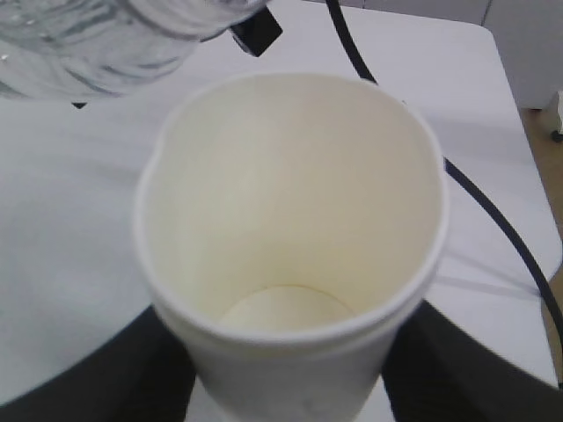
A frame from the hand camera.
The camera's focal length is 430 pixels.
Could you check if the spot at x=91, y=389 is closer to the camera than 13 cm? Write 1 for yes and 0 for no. 1
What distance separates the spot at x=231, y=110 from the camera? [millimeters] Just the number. 102
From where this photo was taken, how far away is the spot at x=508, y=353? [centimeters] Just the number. 21.5
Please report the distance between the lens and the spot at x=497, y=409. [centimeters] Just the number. 6.3
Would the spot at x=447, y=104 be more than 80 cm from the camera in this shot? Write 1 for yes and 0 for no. 0
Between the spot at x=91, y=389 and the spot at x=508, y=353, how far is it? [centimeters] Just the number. 20.9
